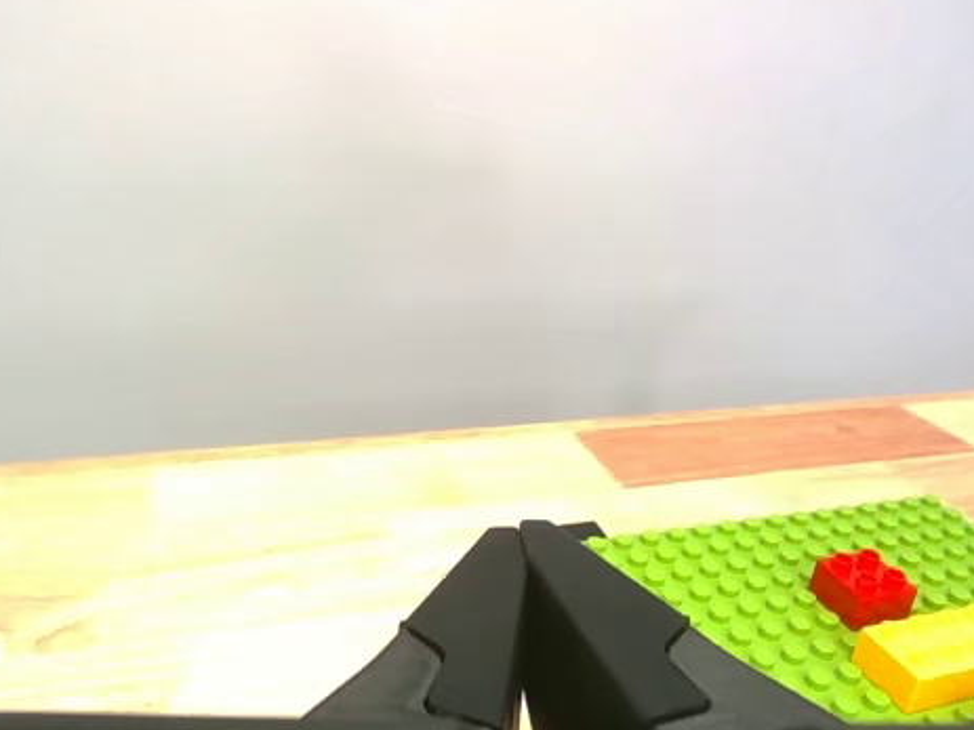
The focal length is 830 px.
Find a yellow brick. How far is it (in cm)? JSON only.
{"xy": [943, 657], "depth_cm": 33.4}
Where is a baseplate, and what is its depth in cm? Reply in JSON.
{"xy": [737, 577], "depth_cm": 41.1}
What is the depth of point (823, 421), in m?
0.600
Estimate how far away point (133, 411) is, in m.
0.982
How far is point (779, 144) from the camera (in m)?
1.100
